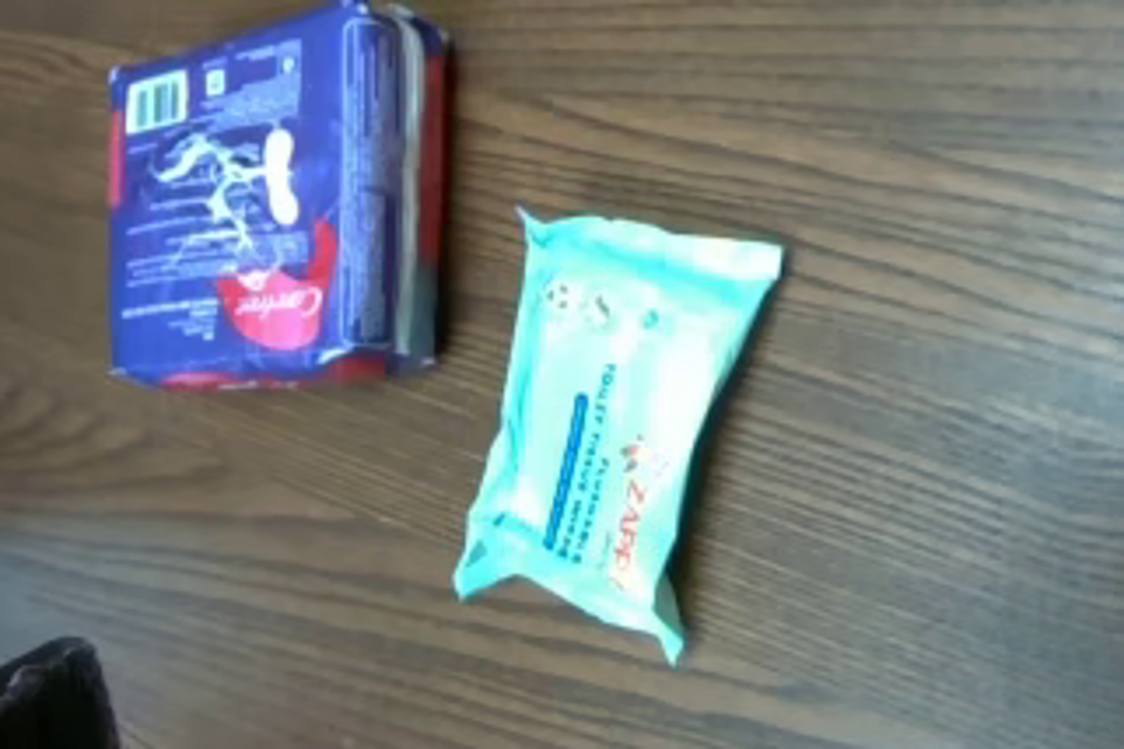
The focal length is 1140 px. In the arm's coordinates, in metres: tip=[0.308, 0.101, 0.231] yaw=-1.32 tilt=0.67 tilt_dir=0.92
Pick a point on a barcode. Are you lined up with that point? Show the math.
Barcode: pixel (155, 96)
Where the gripper would land if lowered straight down: (1050, 481)
Error right in the image ~ -0.298 m
Error up in the image ~ 0.128 m
Image right, in the arm's axes = (cos(yaw), sin(yaw)) = (cos(-1.32), sin(-1.32)) = (0.248, -0.969)
Image up, in the arm's axes = (-sin(yaw), cos(yaw)) = (0.969, 0.248)
Move = error right * image right + error up * image up = -0.298 * (0.248, -0.969) + 0.128 * (0.969, 0.248) = (0.050, 0.321) m
Goal = tip + move = (0.308, 0.101) + (0.050, 0.321) = (0.358, 0.422) m
Distance to move = sqrt(0.050**2 + 0.321**2) = 0.325 m
Lined up (within 0.02 m)? 0.325 >= 0.02, so no
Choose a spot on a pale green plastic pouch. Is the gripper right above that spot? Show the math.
Pale green plastic pouch: pixel (639, 306)
Where the gripper would land if lowered straight down: (1050, 481)
Error right in the image ~ -0.114 m
Error up in the image ~ 0.049 m
Image right, in the arm's axes = (cos(yaw), sin(yaw)) = (cos(-1.32), sin(-1.32)) = (0.248, -0.969)
Image up, in the arm's axes = (-sin(yaw), cos(yaw)) = (0.969, 0.248)
Move = error right * image right + error up * image up = -0.114 * (0.248, -0.969) + 0.049 * (0.969, 0.248) = (0.019, 0.123) m
Goal = tip + move = (0.308, 0.101) + (0.019, 0.123) = (0.327, 0.224) m
Distance to move = sqrt(0.019**2 + 0.123**2) = 0.124 m
Lined up (within 0.02 m)? 0.124 >= 0.02, so no
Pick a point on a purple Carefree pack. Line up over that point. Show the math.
Purple Carefree pack: pixel (281, 124)
Where the gripper would land if lowered straight down: (1050, 481)
Error right in the image ~ -0.234 m
Error up in the image ~ 0.111 m
Image right, in the arm's axes = (cos(yaw), sin(yaw)) = (cos(-1.32), sin(-1.32)) = (0.248, -0.969)
Image up, in the arm's axes = (-sin(yaw), cos(yaw)) = (0.969, 0.248)
Move = error right * image right + error up * image up = -0.234 * (0.248, -0.969) + 0.111 * (0.969, 0.248) = (0.050, 0.254) m
Goal = tip + move = (0.308, 0.101) + (0.050, 0.254) = (0.358, 0.355) m
Distance to move = sqrt(0.050**2 + 0.254**2) = 0.259 m
Lined up before the move (within 0.02 m)? 0.259 >= 0.02, so no
